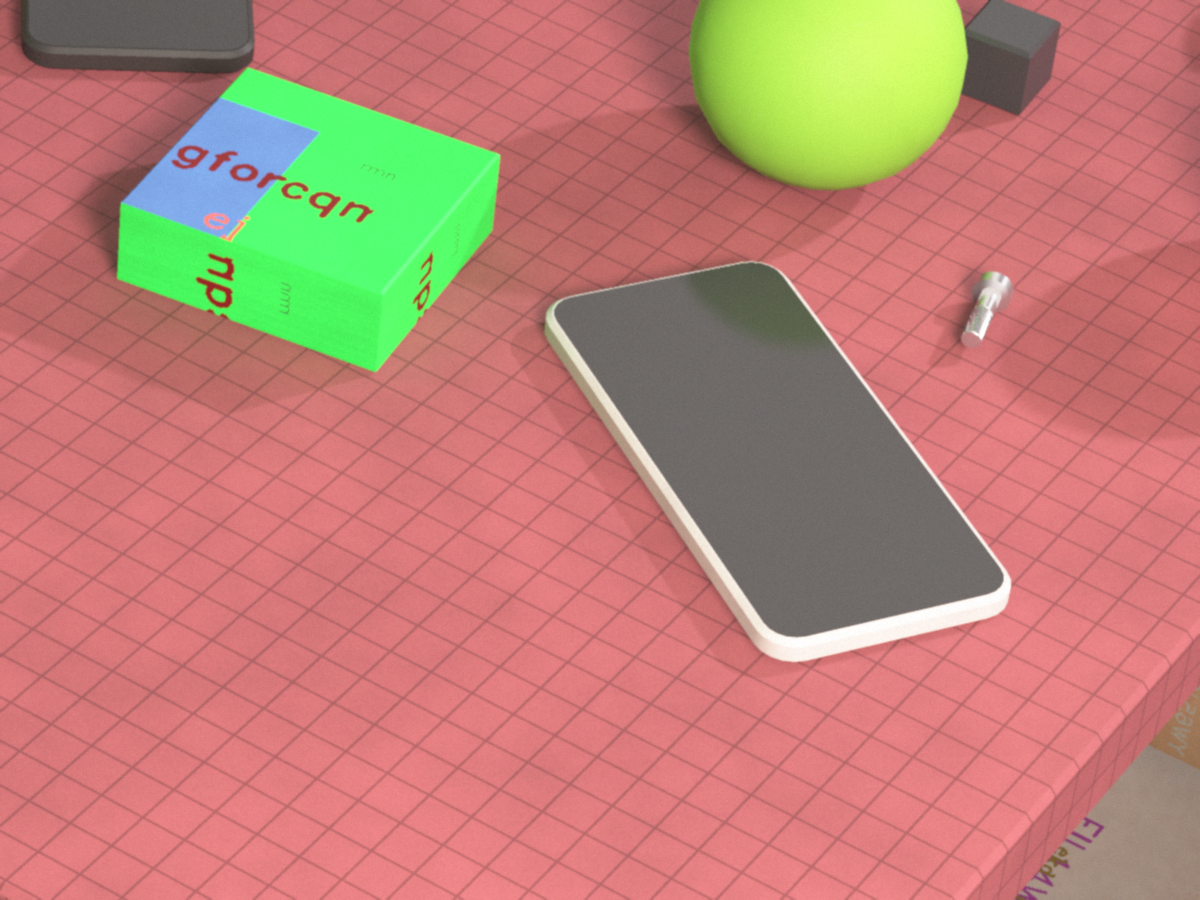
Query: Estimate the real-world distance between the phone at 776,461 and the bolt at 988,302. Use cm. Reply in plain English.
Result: Roughly 10 cm.
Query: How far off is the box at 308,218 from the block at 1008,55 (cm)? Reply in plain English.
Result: It's about 24 cm.
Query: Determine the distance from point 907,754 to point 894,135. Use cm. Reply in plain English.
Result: Straight line: 23 cm.
